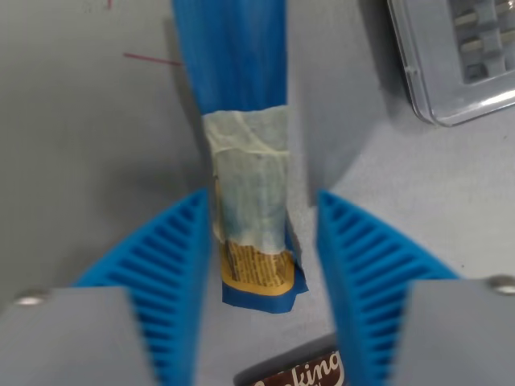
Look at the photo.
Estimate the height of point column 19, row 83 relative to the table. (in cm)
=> 0.0
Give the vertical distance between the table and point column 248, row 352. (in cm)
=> 0.0
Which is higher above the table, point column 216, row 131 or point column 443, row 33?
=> point column 216, row 131
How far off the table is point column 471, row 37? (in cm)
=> 1.7
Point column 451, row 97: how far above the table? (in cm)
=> 2.1
